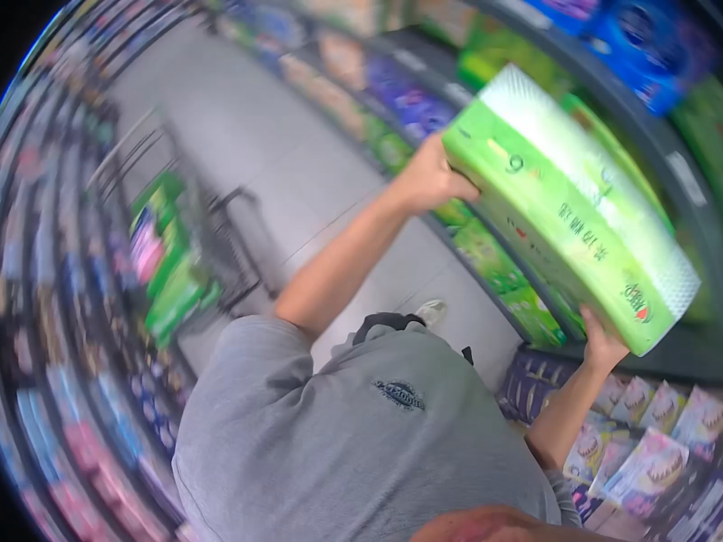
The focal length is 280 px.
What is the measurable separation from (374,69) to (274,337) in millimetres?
1078

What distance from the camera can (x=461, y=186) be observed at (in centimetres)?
23.9

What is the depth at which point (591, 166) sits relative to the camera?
0.152m

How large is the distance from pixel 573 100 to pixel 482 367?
1.475 metres

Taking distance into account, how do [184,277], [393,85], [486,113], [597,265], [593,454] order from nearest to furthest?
1. [597,265]
2. [486,113]
3. [593,454]
4. [184,277]
5. [393,85]

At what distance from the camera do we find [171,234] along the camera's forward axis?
0.907 metres

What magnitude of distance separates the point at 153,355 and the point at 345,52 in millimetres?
1774

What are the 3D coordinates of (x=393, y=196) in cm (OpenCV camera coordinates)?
(3.1, -7.6, 27.7)

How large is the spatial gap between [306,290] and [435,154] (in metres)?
0.205

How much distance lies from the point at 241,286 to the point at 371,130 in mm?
974

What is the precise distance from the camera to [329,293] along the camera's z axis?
1.054 ft

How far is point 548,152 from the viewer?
16.7 cm

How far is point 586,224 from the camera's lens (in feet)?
0.520

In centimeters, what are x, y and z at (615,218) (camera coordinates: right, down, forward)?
(19.3, -4.5, 14.6)

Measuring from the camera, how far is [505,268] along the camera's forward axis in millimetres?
1029

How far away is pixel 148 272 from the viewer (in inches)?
32.85

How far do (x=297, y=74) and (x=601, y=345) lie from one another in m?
1.862

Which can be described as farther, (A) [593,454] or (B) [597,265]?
(A) [593,454]

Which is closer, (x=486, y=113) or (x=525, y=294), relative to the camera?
(x=486, y=113)

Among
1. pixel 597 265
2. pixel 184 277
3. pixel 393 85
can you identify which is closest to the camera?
pixel 597 265

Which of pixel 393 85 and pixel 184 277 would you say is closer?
pixel 184 277

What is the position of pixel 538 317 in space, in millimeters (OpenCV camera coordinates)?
(730, 188, 977)

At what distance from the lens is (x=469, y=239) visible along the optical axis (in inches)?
44.66
